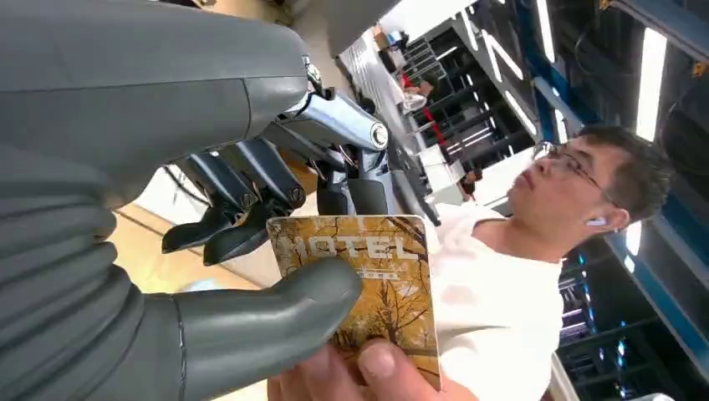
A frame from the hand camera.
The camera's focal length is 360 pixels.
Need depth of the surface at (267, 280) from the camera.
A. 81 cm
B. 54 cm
B

